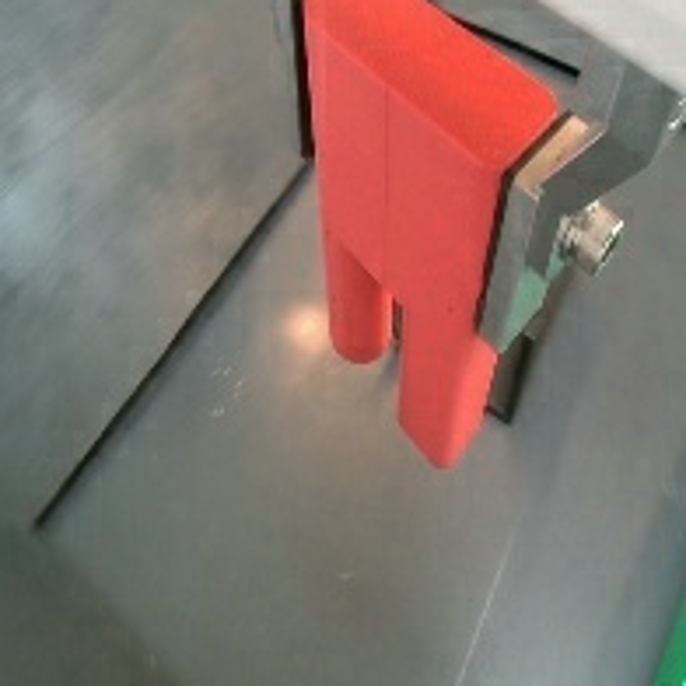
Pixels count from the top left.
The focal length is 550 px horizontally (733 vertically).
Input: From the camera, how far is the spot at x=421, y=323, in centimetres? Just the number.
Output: 14.9
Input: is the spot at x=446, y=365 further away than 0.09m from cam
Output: Yes
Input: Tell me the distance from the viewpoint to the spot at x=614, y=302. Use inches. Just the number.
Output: 15.4
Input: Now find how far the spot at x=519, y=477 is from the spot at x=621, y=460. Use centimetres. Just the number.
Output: 6.6
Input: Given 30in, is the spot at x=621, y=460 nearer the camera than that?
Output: Yes
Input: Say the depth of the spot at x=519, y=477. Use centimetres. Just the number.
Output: 34.2
